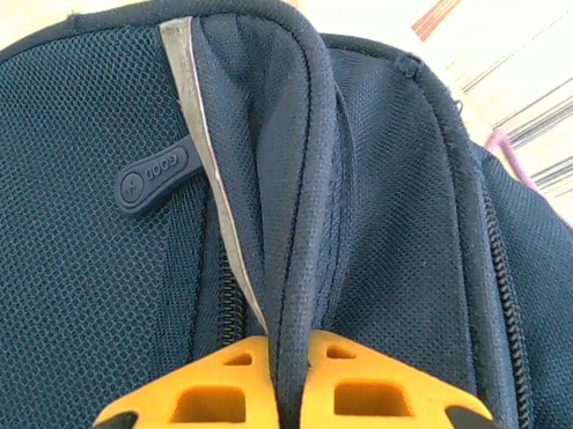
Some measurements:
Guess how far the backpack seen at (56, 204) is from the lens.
about 12.1 cm

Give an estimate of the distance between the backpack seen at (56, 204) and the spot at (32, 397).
about 4.9 cm

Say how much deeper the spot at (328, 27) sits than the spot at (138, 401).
about 42.8 cm

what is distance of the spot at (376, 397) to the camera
about 7.3 cm

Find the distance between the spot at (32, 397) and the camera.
about 11.4 cm

